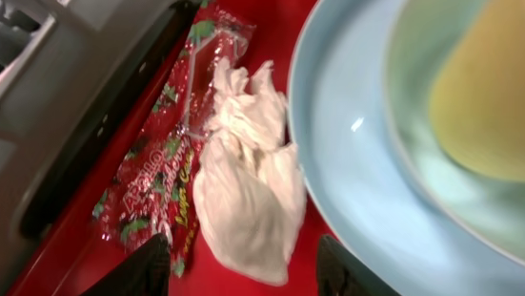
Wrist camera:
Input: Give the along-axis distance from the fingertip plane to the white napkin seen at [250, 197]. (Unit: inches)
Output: 1.0 in
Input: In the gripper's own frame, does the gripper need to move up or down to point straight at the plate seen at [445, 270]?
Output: Down
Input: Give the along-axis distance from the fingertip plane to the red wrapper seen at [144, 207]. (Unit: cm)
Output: 5.2 cm
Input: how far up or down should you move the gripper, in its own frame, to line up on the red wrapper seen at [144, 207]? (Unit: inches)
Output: Down by 1.0 in
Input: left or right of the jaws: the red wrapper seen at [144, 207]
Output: Left
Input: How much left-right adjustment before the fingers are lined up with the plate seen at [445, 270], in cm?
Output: Right by 8.4 cm
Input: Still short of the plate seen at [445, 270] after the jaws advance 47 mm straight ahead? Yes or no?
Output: No
